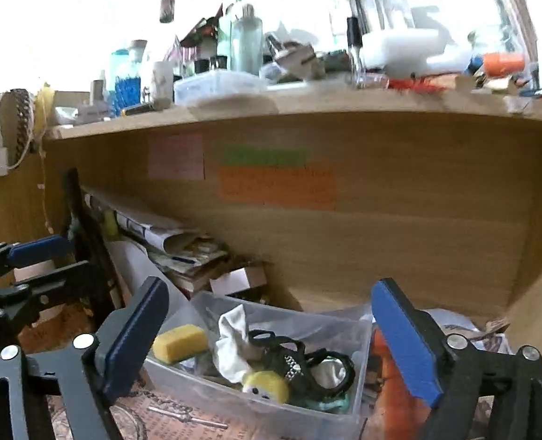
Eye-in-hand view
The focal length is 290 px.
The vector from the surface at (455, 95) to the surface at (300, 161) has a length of 29.5 centimetres.
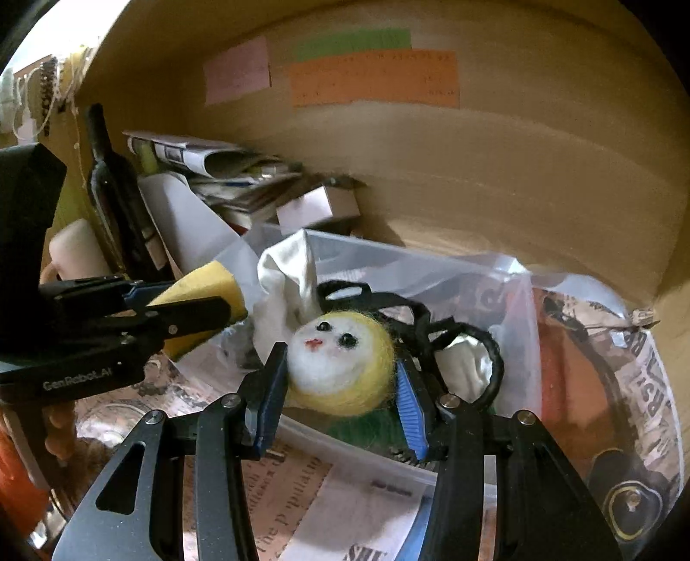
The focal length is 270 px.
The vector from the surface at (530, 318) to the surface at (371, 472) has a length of 14.3 centimetres.
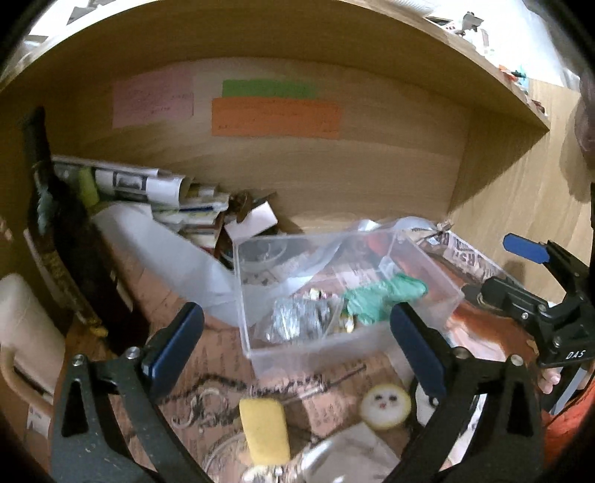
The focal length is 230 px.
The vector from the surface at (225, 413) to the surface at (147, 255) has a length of 18.7 centimetres.
